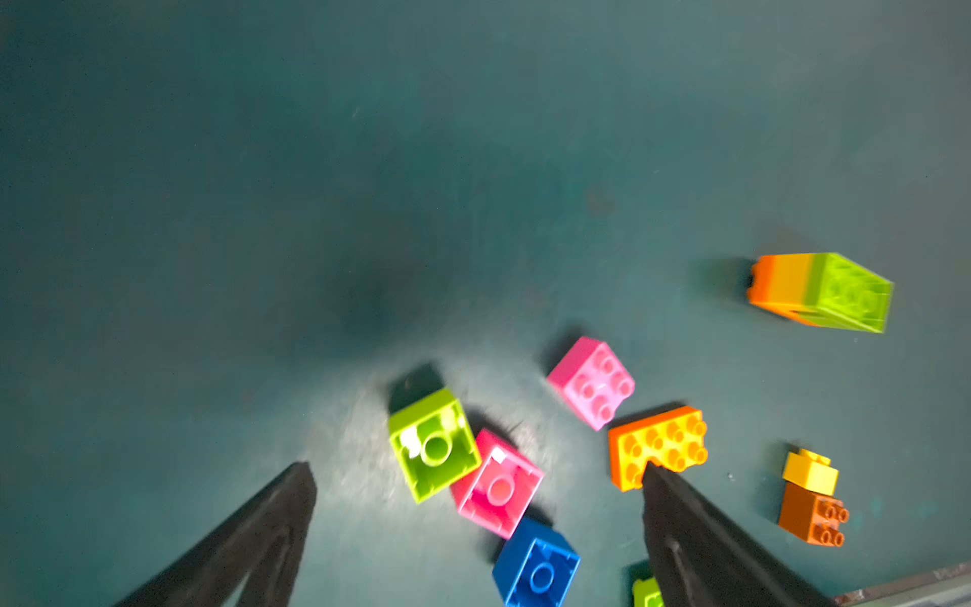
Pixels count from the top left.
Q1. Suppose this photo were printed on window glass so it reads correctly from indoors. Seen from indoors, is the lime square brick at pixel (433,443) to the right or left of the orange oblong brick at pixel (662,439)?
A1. left

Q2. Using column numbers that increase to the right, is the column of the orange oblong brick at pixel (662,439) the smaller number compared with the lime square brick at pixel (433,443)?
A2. no

